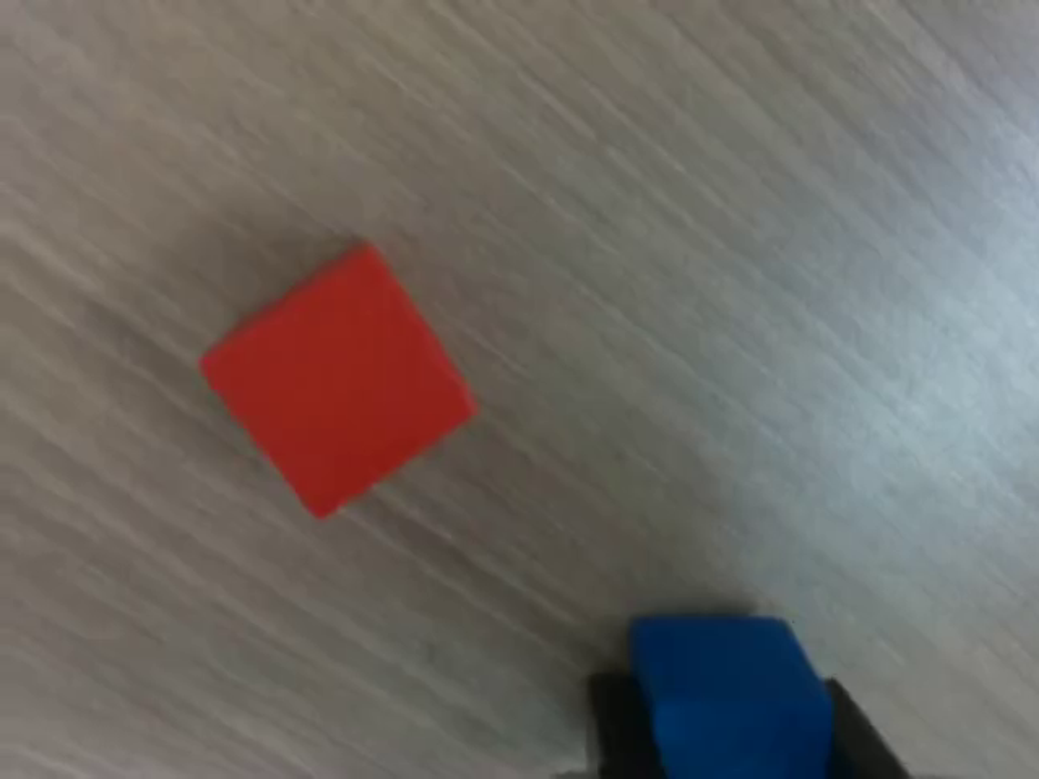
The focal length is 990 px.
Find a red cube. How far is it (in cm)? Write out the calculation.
Position in the image: (336, 377)
Opposite edges: (255, 439), (426, 323)
Size in pixels = √((426 − 255)² + (439 − 323)²) = 207 px
Real size ≈ 2.5 cm
Depth = focal length × real size / size in pixels = 990 × 2.5 / 207 = 12.0 cm
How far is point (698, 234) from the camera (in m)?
0.15
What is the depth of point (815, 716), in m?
0.14
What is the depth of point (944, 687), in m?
0.18
